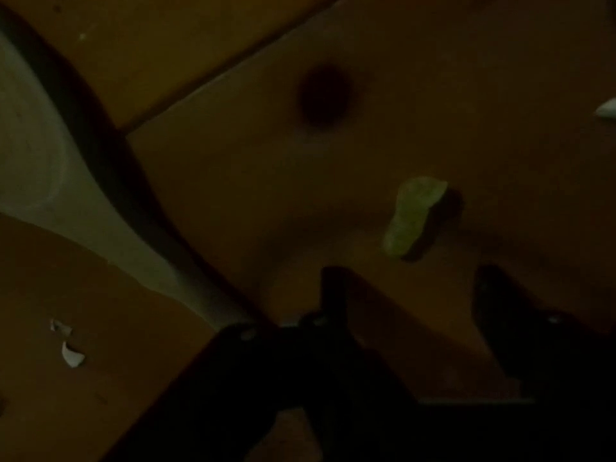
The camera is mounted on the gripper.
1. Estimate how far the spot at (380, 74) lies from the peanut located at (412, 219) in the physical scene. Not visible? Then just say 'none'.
4.7 centimetres
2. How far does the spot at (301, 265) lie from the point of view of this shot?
16.6 centimetres
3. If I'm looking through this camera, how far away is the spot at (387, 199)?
15.2 centimetres
